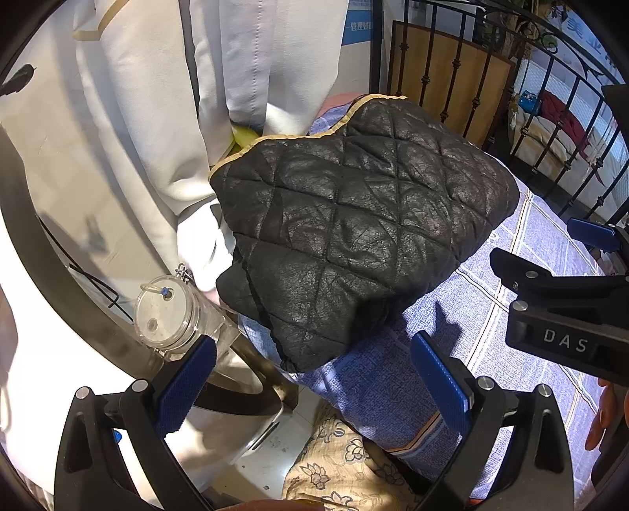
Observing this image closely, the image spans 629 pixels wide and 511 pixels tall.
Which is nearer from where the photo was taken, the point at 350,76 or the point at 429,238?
the point at 429,238

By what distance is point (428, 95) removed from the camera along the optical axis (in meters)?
0.74

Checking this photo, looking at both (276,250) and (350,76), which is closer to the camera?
(276,250)

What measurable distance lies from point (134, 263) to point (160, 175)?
1.385 feet

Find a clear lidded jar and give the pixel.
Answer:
(169, 315)

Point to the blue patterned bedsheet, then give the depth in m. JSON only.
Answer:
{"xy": [481, 318], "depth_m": 0.275}

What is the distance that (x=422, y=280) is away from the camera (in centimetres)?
22.7

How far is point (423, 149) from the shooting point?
255 millimetres

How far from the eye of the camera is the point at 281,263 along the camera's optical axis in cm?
21.4

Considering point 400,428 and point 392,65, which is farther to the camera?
point 392,65

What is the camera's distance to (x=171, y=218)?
0.34 meters

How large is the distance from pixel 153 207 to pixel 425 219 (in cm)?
37.0

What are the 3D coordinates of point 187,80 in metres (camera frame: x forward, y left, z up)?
(0.200, 0.154, 0.225)

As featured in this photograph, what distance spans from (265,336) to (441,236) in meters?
0.24

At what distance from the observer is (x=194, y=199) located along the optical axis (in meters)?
0.32

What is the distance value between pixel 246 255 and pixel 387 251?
5.40 inches

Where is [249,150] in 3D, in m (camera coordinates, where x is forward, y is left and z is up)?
(0.267, 0.078, 0.141)

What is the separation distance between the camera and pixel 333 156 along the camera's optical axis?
0.27 metres

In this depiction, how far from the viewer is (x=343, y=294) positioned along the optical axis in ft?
0.68
